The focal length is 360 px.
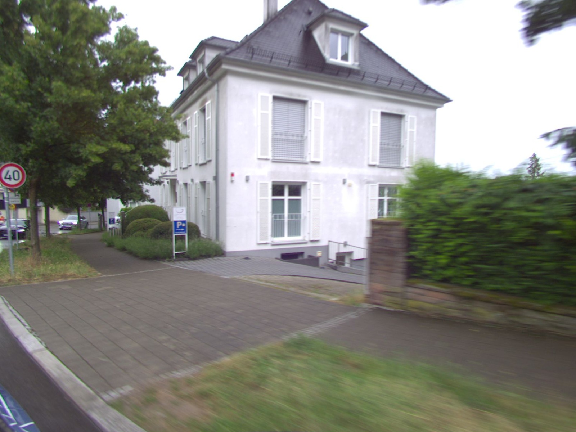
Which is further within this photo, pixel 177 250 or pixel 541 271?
pixel 177 250

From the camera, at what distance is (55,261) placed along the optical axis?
425 inches

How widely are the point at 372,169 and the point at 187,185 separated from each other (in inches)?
341

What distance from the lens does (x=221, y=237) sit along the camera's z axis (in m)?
12.9

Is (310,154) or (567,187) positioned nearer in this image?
(567,187)

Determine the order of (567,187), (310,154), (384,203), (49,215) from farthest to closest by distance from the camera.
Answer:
(49,215)
(384,203)
(310,154)
(567,187)

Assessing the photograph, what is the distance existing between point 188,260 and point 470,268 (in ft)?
28.9

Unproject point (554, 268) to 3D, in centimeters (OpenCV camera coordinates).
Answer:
(318, 61, 436)

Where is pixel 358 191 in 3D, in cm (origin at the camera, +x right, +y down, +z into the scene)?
(290, -99, 1496)

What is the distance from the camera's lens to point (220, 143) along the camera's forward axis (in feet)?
42.0

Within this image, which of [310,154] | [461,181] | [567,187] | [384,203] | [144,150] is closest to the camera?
[567,187]

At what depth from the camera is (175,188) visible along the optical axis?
20.0 m

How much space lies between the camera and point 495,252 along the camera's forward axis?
15.9 feet

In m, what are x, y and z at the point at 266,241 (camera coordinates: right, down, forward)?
(-0.77, 0.89, 13.01)

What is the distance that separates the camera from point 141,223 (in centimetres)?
1642

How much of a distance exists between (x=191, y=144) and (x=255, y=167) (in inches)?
213

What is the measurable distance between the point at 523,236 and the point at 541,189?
600 millimetres

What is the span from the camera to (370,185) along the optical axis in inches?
595

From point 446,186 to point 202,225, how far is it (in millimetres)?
11922

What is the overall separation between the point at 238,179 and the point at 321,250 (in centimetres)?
437

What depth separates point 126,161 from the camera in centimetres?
943

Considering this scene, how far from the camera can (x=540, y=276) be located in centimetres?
459
